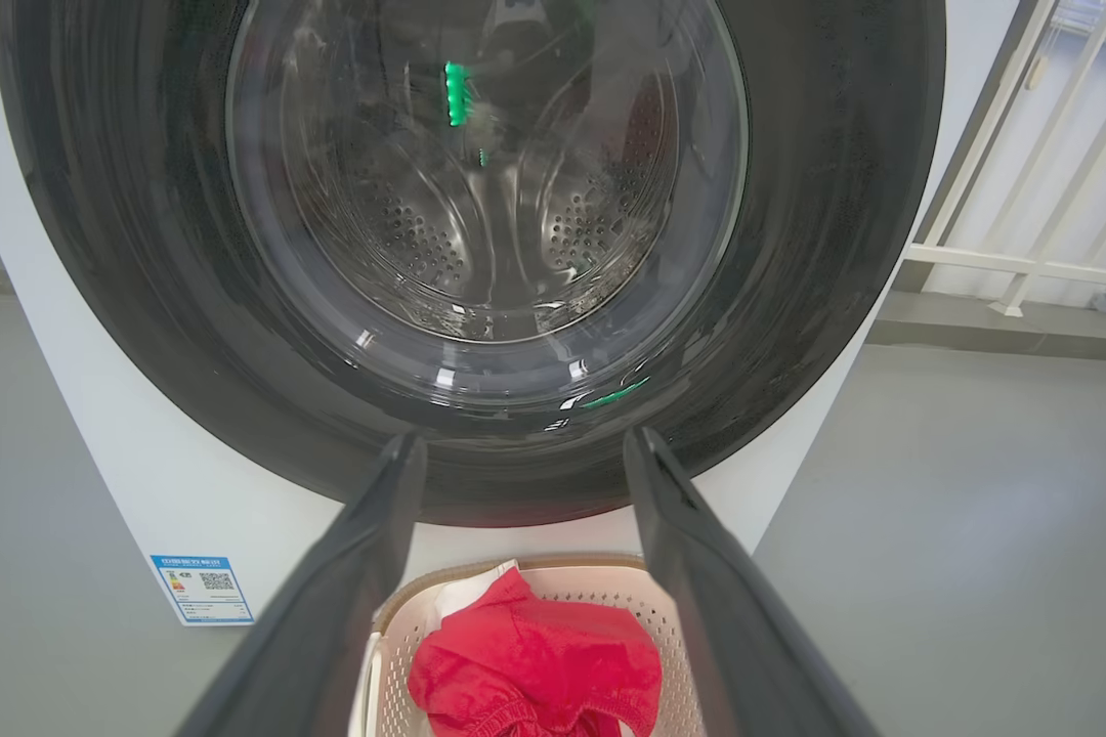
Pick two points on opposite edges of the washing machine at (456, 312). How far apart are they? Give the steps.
Physical size ≈ 51.2 cm
Opposite edges: (27, 312), (871, 312)
Size in pixels = 871 - 27 = 844 px
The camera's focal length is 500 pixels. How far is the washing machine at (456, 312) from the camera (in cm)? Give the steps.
Distance = focal length · physical size / size in pixels = 500 · 51.2 / 844 = 30.3 cm
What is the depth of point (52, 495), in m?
0.593
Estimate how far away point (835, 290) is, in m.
0.300
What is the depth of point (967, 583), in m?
0.630
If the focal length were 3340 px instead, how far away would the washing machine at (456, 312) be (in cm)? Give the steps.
Distance = focal length · physical size / size in pixels = 3340 · 51.2 / 844 = 202.6 cm
